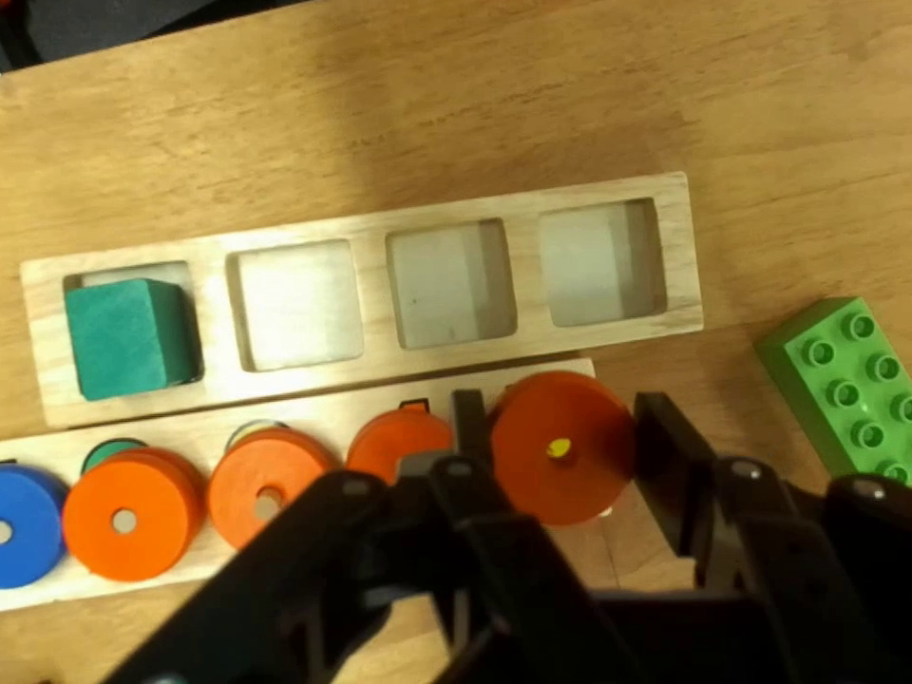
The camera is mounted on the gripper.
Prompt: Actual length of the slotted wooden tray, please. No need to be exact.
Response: Maybe 21cm.

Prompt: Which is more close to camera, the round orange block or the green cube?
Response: Closer: the round orange block

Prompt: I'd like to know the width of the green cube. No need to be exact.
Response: I'd put it at 3cm.

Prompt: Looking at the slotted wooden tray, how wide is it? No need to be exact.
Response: About 5cm, judging by the image.

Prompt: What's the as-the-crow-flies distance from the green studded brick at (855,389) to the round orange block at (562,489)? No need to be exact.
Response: The distance is about 13cm.

